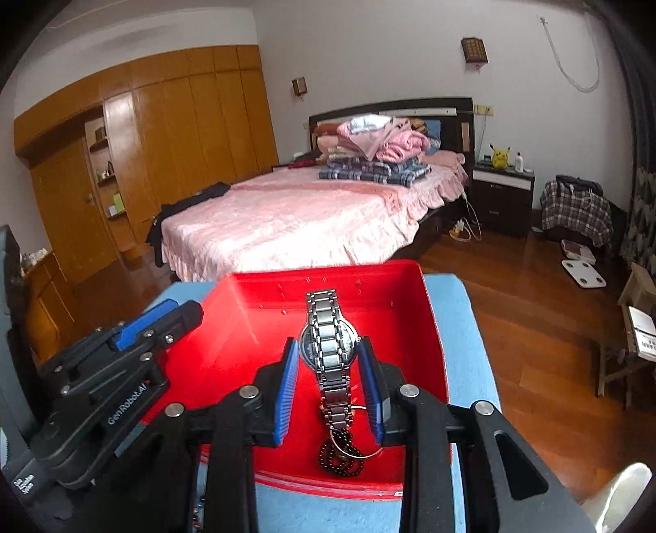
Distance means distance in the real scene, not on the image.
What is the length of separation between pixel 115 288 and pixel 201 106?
241.9 centimetres

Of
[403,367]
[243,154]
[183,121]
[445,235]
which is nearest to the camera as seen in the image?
[403,367]

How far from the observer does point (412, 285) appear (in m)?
0.267

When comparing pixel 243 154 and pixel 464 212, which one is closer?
pixel 464 212

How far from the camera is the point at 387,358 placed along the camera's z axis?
0.823ft

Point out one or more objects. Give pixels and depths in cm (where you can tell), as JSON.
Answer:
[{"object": "silver metal watch", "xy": [328, 340], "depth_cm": 11.9}, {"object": "red tray", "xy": [427, 328], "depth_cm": 20.4}, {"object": "blue cloth", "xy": [468, 328], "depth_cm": 26.4}, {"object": "dark bead bracelet", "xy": [340, 457]}]

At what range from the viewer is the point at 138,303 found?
1.589 m

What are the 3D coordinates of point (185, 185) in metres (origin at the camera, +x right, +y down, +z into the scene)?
(-1.778, -1.175, 2.621)

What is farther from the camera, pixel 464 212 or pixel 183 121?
pixel 183 121

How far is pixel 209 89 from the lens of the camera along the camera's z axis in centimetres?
232.6

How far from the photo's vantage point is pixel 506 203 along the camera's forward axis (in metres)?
1.391

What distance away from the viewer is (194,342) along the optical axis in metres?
0.246

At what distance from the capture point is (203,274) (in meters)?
0.817

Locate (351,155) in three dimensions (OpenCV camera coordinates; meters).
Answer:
(0.127, -0.680, 1.256)

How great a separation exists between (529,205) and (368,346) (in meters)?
1.869

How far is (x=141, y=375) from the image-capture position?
0.254 ft

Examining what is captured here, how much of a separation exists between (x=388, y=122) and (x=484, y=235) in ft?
3.490

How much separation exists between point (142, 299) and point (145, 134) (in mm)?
2000
